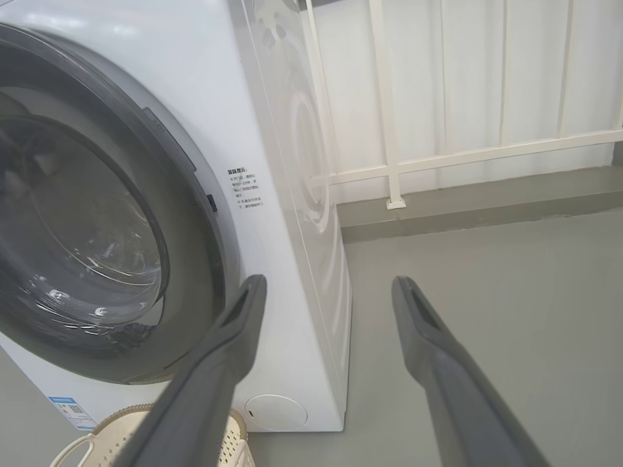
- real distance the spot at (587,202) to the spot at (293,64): 100.6 cm
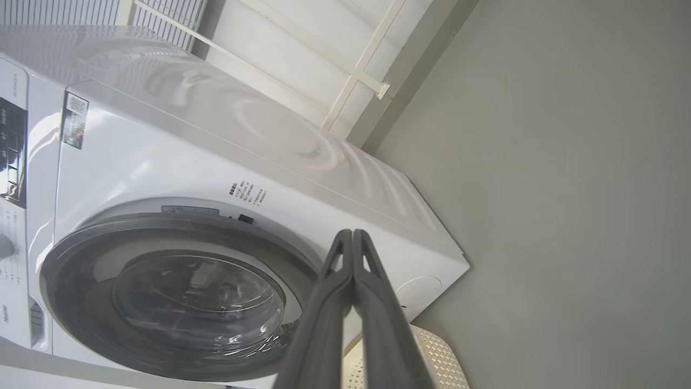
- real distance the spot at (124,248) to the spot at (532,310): 60.4 cm
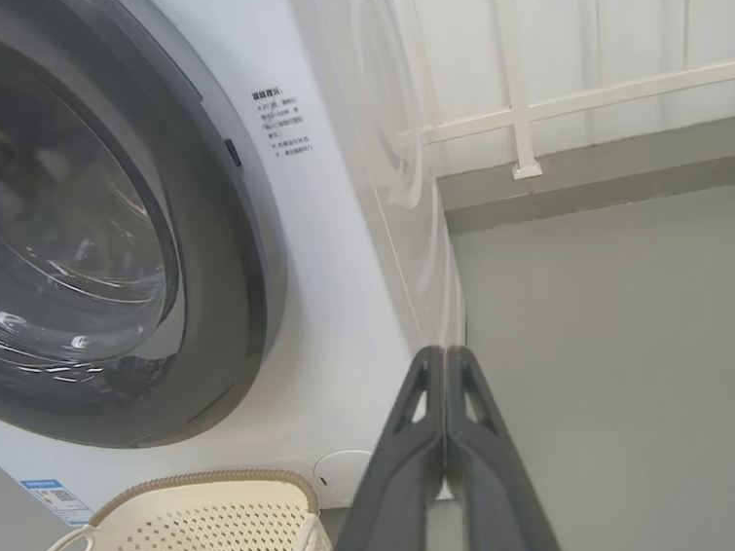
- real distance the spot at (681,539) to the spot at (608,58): 94.5 cm
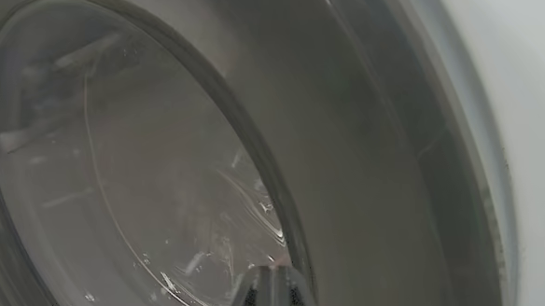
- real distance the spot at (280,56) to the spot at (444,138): 5.5 cm
